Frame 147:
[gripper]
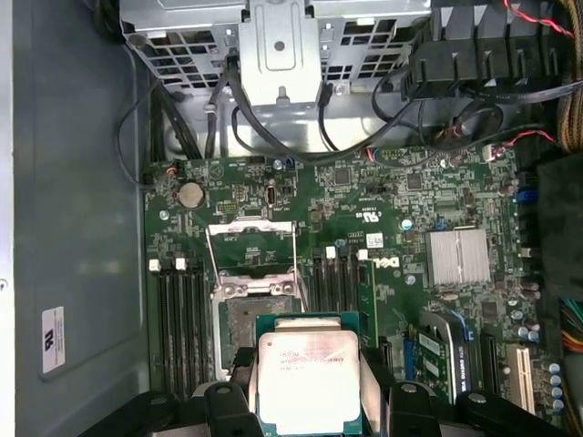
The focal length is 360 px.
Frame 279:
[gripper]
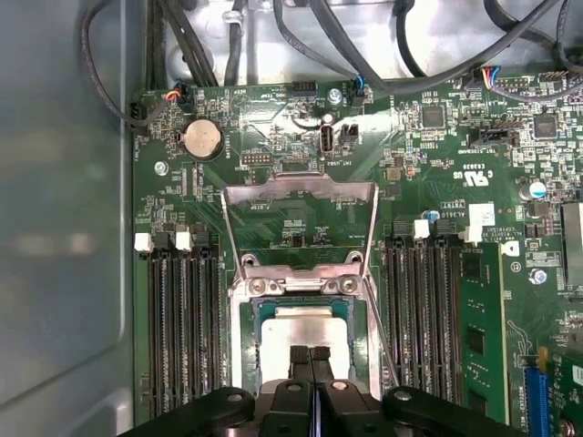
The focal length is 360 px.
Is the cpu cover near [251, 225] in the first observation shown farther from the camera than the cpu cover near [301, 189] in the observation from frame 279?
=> yes
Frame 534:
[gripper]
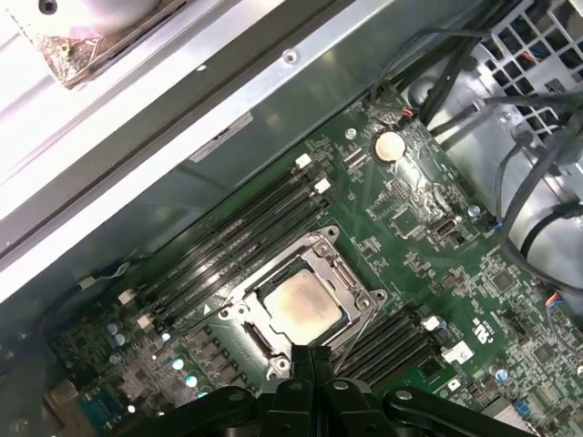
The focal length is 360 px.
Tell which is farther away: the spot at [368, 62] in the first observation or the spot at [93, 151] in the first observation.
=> spot at [368, 62] in the first observation
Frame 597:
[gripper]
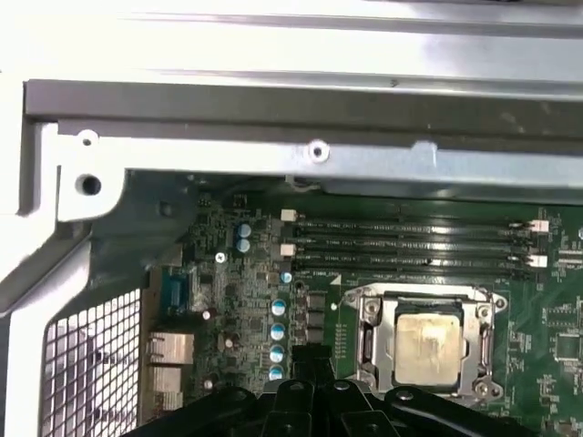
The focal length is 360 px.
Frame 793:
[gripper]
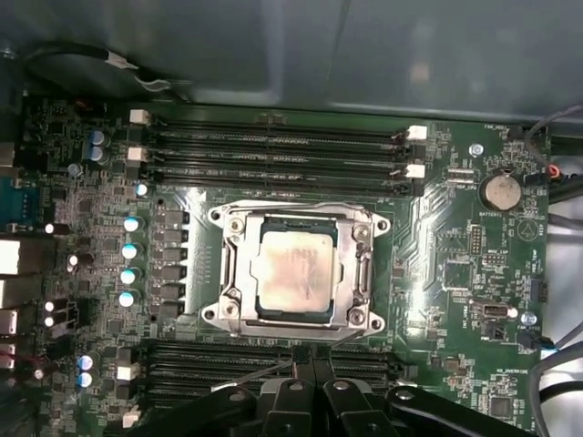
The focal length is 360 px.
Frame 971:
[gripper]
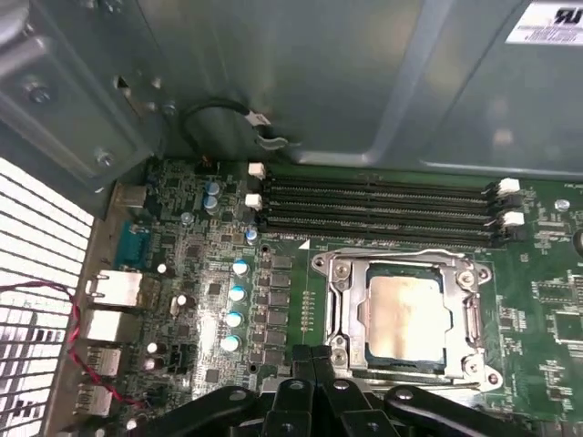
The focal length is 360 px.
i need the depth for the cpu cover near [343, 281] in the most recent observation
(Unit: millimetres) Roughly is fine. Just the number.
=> 203
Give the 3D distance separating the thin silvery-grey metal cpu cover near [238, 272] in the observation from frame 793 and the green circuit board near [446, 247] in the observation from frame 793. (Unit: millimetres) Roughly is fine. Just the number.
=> 118
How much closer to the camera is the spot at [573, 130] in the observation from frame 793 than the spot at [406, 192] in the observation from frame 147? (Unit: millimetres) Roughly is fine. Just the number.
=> 82
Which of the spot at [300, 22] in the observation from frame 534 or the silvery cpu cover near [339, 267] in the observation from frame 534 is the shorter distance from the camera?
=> spot at [300, 22] in the observation from frame 534
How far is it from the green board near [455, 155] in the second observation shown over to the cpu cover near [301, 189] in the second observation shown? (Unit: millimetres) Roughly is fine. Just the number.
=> 84
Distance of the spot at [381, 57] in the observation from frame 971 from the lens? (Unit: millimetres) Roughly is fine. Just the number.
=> 148
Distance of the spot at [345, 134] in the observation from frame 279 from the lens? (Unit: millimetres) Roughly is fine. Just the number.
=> 186
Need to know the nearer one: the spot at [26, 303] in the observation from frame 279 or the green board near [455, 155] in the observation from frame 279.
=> spot at [26, 303] in the observation from frame 279
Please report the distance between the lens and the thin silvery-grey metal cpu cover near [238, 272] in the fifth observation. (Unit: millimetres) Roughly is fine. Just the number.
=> 198
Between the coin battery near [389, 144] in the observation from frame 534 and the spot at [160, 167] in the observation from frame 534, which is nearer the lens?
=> spot at [160, 167] in the observation from frame 534
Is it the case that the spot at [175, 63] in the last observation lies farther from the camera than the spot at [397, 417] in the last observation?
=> yes
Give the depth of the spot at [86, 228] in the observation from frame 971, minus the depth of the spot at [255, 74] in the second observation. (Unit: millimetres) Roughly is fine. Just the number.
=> -35
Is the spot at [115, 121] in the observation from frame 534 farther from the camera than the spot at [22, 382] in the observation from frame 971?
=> yes
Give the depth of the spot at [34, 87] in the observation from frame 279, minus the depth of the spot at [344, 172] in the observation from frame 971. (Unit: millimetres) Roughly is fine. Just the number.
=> -99
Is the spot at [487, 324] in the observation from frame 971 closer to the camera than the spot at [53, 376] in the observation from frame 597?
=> no
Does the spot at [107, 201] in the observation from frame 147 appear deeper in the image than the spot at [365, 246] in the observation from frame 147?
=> no
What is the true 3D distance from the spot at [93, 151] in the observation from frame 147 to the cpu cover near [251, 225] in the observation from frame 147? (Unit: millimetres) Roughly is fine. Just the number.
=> 122
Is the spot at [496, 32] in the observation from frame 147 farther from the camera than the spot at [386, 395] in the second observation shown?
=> yes
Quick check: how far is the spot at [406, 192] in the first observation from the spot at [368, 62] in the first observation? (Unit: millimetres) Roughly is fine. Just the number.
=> 106
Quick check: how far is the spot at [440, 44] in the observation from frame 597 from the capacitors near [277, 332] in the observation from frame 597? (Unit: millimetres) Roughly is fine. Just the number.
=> 222
